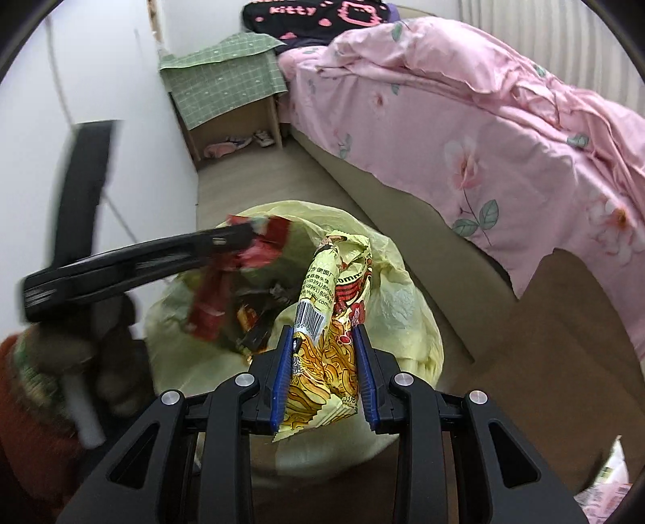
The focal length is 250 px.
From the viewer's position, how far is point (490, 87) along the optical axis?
0.727ft

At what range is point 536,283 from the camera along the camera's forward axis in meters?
0.160

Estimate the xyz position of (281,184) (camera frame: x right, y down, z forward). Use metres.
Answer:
(-0.203, -0.425, 1.170)

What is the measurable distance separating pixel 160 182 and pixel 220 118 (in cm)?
96.1

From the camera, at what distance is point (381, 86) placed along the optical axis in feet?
1.588

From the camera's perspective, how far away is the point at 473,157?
0.353m

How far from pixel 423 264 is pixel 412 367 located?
1.800 ft

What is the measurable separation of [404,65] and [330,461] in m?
0.620

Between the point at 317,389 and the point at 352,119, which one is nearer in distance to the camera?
the point at 317,389

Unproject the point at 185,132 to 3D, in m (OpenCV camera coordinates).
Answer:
(-0.846, -0.850, 1.191)

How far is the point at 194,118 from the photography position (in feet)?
3.476

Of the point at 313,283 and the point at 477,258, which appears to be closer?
the point at 313,283

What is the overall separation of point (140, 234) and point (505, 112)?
790 millimetres

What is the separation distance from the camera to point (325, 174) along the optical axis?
1168mm

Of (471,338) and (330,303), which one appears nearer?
(330,303)

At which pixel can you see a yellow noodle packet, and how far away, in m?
(328, 343), 0.110 m

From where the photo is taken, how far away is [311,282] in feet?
0.418

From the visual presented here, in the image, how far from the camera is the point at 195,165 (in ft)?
4.898
